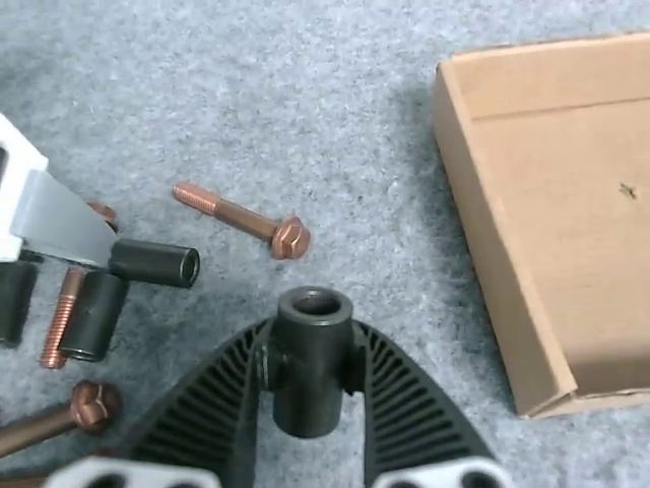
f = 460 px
- the black sleeve physical width: 1 inch.
